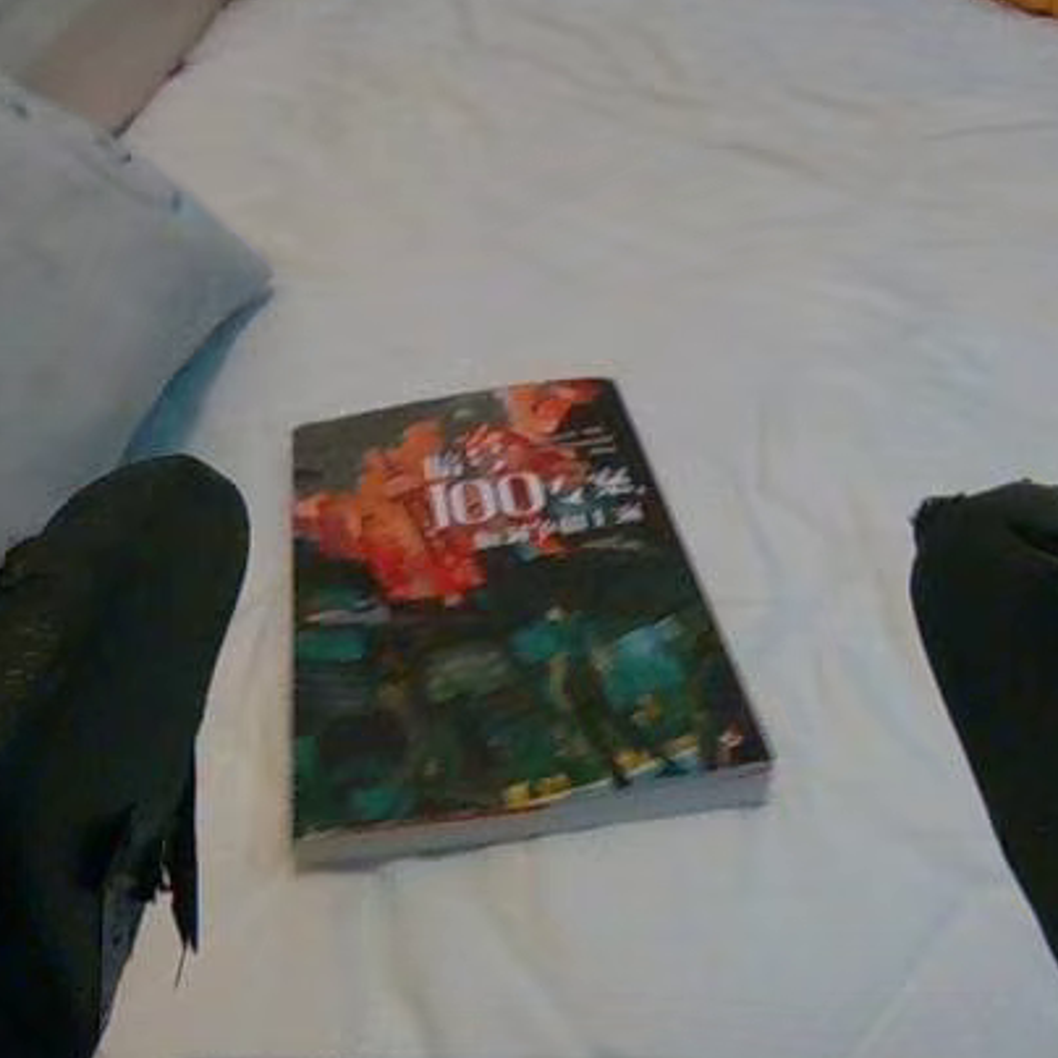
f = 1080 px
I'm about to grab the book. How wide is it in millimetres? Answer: Roughly 142 mm.
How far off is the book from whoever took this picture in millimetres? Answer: Roughly 377 mm.
